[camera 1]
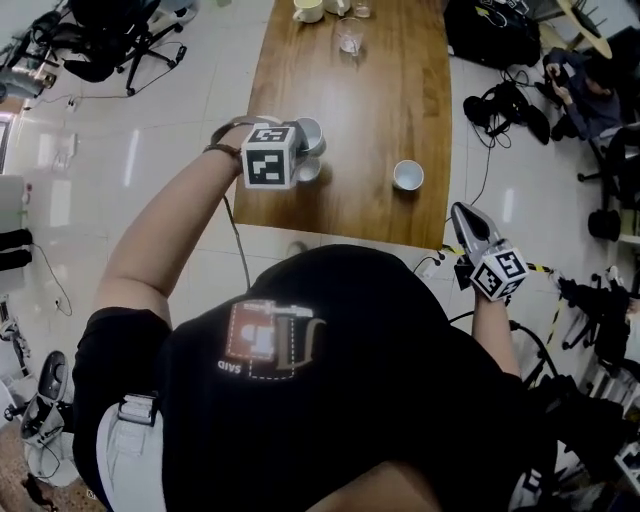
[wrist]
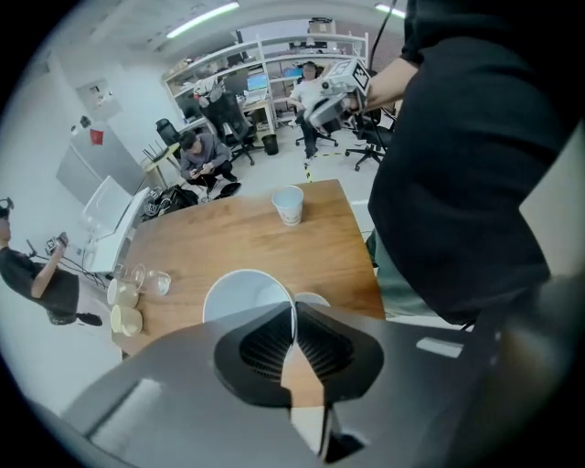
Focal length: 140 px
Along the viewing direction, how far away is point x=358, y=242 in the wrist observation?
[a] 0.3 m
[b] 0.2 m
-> a
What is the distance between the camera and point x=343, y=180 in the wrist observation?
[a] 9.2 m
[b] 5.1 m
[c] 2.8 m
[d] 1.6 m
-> d
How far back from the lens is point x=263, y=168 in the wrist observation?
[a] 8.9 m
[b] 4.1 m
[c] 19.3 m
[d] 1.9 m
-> d
